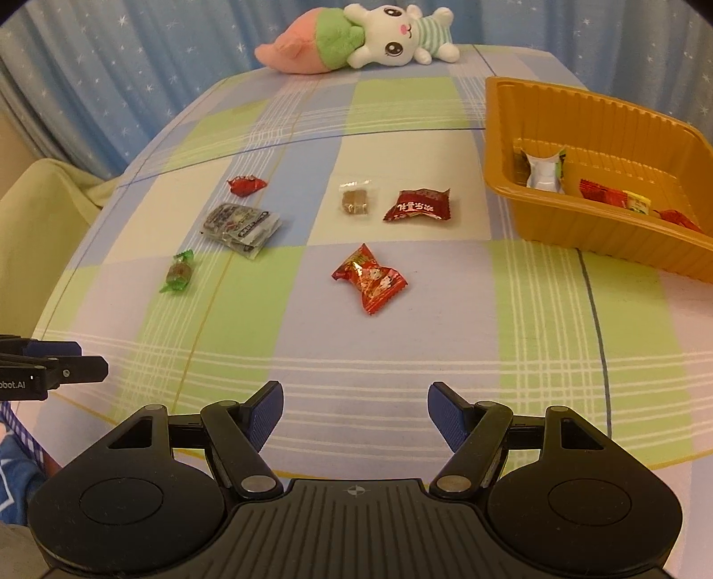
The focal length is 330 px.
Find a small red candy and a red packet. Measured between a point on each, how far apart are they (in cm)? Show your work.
Small red candy: pixel (247, 183), depth ~ 31.6 cm
Red packet: pixel (418, 205), depth ~ 24.5 cm
Gap across the image ~ 16.8 cm
Depth gap = 31.6 - 24.5 = 7.1 cm
Distance = sqrt(gap across the image**2 + depth gap**2) = sqrt(16.8**2 + 7.1**2) = 18.2 cm
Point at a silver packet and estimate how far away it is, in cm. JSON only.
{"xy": [240, 224], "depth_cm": 26.9}
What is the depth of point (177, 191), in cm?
37.3
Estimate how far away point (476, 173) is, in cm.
27.5
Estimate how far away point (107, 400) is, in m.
0.228
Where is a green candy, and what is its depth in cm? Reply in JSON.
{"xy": [179, 273], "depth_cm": 26.7}
